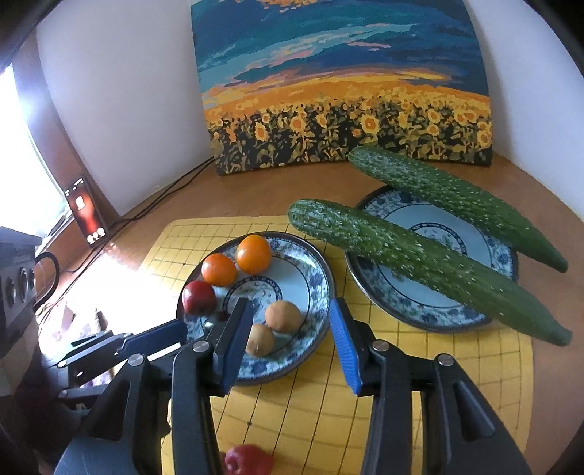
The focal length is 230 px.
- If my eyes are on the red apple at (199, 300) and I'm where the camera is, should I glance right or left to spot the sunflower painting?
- Right
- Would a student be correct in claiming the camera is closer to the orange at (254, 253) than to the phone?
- Yes
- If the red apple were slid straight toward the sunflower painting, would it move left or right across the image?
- Right
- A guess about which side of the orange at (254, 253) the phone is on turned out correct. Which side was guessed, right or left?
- Left
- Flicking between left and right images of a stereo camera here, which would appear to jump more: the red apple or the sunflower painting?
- The red apple
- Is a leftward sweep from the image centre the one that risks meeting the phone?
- Yes
